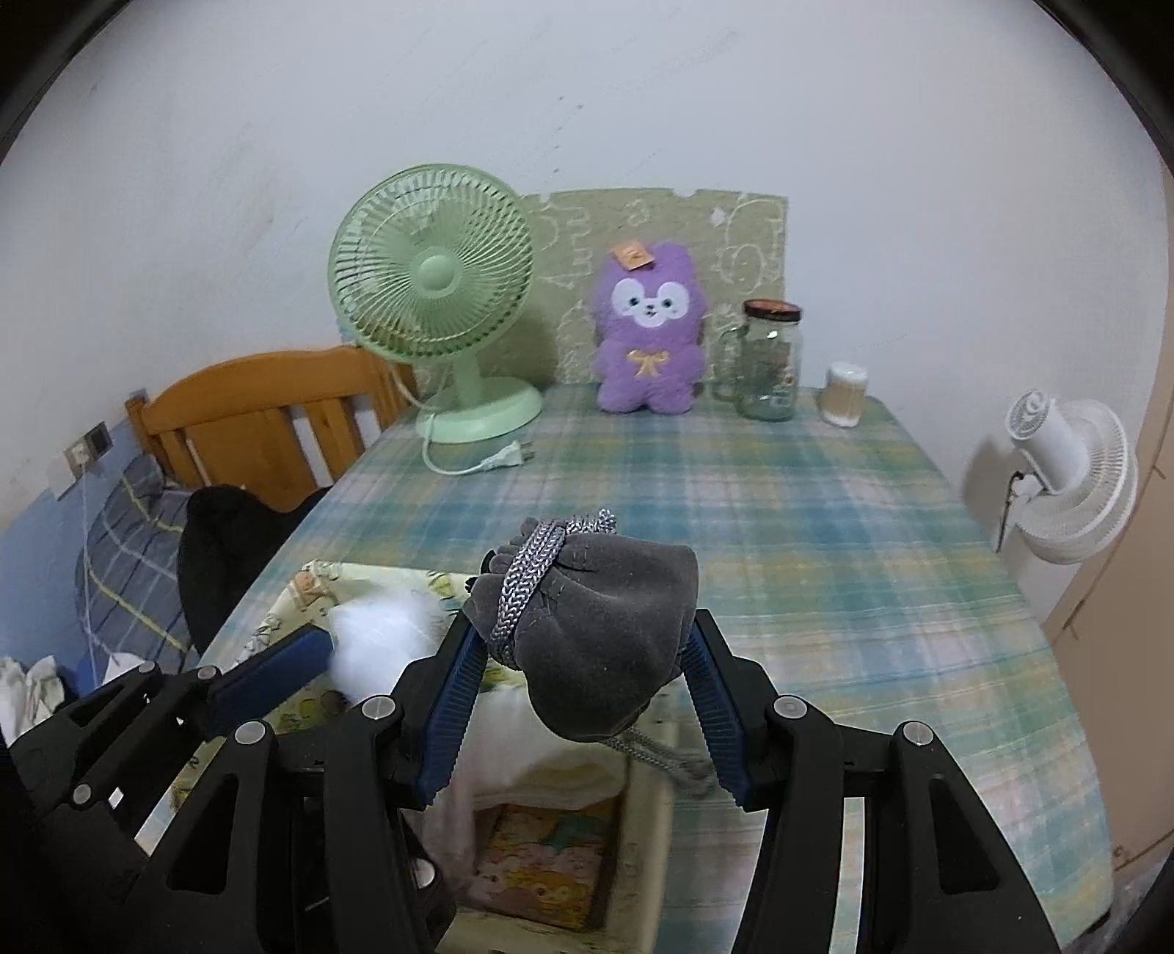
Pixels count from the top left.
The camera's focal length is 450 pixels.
Operator: How far is the grey pouch from me, looking through this camera? Roughly is fine.
Robot: Around 97 mm.
Operator: Determine the physical width of the grey pouch. Roughly is fine.
Robot: I'd say 37 mm.
